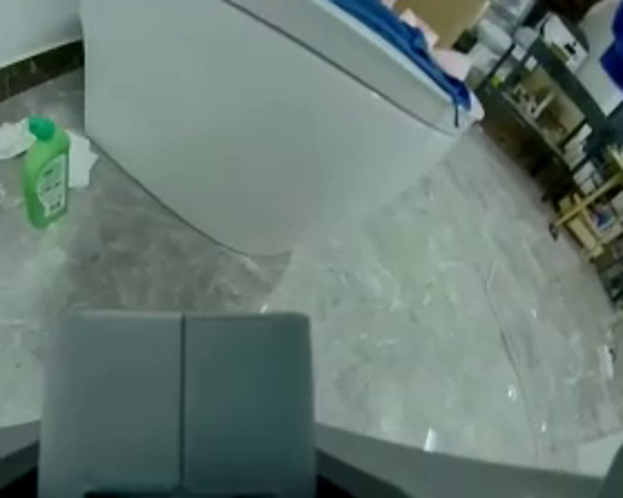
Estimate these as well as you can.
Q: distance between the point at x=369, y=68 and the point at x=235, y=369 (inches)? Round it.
My estimate is 16 in.
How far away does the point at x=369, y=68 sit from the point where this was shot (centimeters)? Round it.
40 cm from the camera.
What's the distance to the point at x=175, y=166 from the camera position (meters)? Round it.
Depth: 0.59 m.
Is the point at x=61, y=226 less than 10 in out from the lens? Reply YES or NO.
NO.
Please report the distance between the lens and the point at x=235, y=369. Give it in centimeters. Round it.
Its depth is about 8 cm.
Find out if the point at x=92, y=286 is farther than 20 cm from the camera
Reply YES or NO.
YES.
